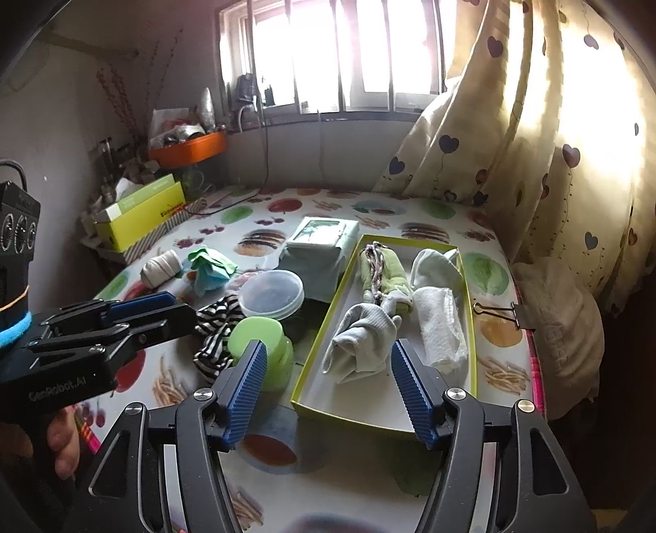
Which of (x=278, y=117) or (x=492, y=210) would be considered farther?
(x=278, y=117)

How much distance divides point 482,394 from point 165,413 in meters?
0.26

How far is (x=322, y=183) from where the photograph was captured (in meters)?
0.73

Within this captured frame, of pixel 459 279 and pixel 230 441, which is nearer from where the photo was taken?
pixel 230 441

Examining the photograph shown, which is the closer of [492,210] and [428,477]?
[428,477]

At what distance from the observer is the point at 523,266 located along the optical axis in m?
0.56

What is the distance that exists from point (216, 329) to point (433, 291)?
257mm

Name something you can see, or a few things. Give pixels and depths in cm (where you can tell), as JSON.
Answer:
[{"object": "yellow box", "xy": [140, 215], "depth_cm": 53.2}, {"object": "curtain", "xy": [533, 144]}, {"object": "binder clip", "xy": [504, 314], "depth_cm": 27.7}, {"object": "cord", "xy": [376, 268]}, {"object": "white rolled cloth", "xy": [441, 328], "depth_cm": 23.6}, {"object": "yellow-green tray", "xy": [324, 349]}]

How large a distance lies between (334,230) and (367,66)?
1.901 ft

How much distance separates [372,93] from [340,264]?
1.939 feet

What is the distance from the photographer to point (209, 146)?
679 millimetres

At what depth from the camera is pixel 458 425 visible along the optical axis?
0.190 ft

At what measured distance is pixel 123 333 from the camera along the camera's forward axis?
0.09 m

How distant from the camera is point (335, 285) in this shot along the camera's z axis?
29.0cm

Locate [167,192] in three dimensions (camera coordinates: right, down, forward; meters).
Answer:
(-0.471, -0.254, 0.603)

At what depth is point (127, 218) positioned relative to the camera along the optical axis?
0.49m

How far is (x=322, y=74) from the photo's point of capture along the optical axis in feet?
1.83

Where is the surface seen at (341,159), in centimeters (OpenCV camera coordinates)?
(4.2, -34.5, 67.1)
